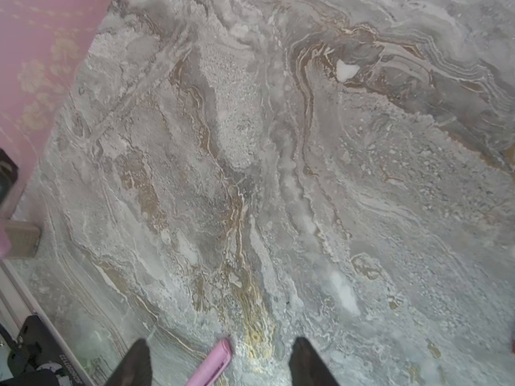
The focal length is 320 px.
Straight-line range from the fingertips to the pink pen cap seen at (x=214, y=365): 21 centimetres.
